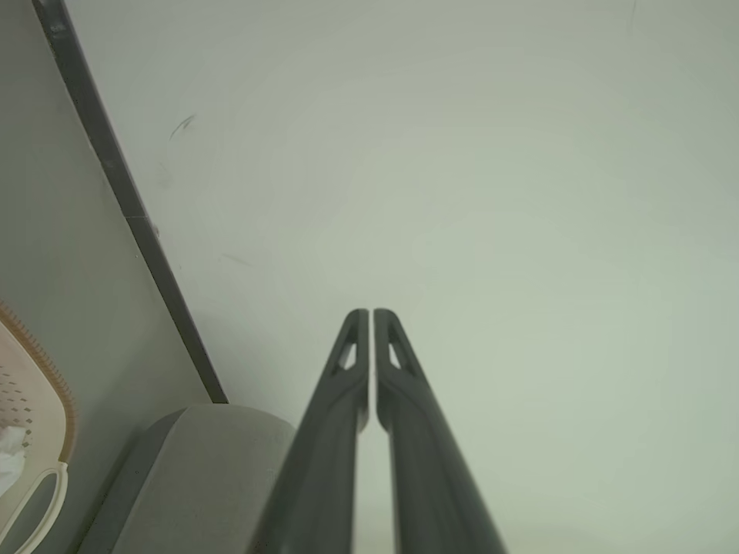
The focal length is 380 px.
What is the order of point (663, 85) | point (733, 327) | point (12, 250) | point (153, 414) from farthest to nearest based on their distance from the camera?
point (153, 414)
point (733, 327)
point (663, 85)
point (12, 250)

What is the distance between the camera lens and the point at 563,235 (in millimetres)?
720

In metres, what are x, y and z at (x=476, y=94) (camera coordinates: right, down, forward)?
(0.177, -0.302, 0.618)

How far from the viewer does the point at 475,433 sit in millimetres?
985

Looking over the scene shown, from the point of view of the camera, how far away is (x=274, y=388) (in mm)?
928

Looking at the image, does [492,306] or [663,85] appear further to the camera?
[492,306]

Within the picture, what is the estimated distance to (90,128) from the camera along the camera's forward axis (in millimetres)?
637

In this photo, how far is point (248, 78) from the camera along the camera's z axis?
607 millimetres

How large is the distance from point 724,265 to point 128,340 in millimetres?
1167

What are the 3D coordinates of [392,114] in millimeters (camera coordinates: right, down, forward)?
(39, -273, 633)

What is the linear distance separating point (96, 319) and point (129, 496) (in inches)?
12.75

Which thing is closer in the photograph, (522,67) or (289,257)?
(522,67)

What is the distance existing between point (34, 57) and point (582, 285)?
1.04 m

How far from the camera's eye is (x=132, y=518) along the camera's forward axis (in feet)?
1.92

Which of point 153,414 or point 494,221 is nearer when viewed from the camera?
point 494,221

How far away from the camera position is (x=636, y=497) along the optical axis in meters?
1.01

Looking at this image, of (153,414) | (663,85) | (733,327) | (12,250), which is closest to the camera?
(12,250)

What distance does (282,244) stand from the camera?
29.26 inches

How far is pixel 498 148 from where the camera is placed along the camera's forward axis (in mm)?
654

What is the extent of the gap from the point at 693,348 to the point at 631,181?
373mm

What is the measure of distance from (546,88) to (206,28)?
21.43 inches

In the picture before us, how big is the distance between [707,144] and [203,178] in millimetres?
896

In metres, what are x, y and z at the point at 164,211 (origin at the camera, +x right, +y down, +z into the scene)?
(-0.390, -0.125, 0.714)
